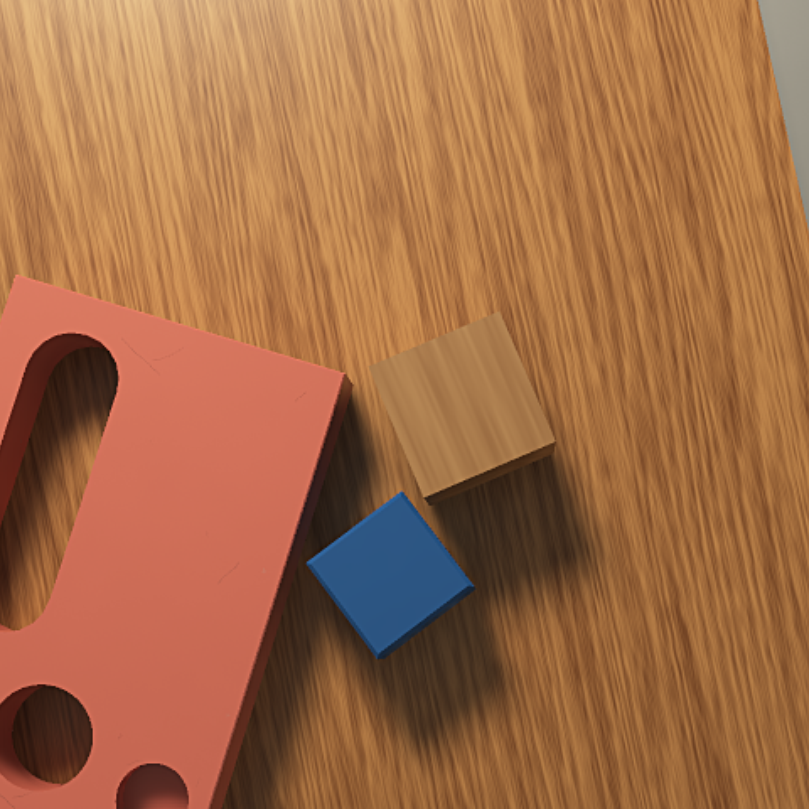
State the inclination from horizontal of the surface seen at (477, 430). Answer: 0 deg.
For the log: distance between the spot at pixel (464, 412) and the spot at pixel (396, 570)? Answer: 53 mm.
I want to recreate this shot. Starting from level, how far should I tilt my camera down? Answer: 83 deg.
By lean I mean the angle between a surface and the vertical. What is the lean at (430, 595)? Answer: 90 deg.
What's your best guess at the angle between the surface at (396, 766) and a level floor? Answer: 0 deg.
